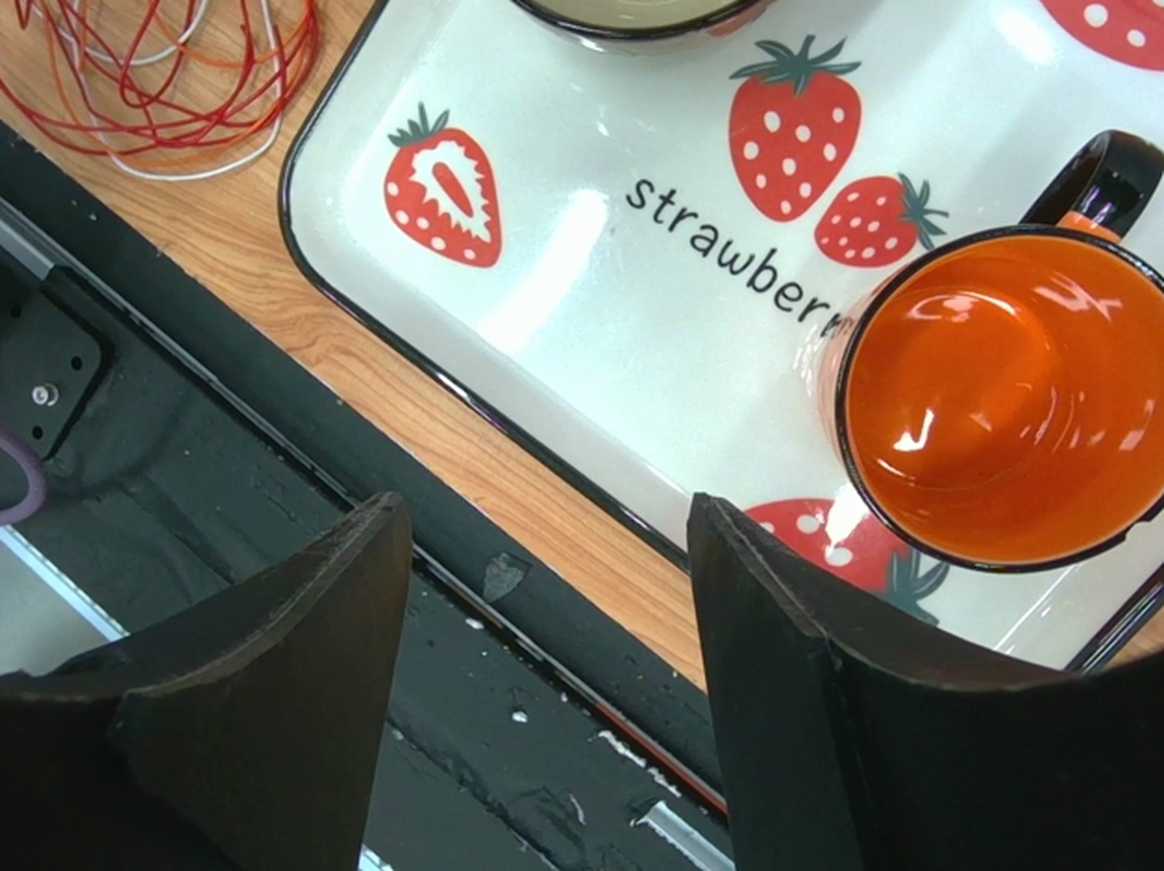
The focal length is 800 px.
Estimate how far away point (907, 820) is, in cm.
6.0
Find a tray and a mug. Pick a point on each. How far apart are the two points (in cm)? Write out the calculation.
Tray: at (626, 348), depth ≈ 31.1 cm
Mug: at (1016, 370), depth ≈ 27.2 cm
Difference across the image ≈ 13.1 cm
Depth difference = 31.1 - 27.2 = 3.9 cm
Straight-line distance = sqrt(difference across the image^2 + depth difference^2) = sqrt(13.1^2 + 3.9^2) = 13.7 cm
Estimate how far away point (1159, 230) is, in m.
0.27
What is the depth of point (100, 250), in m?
0.38
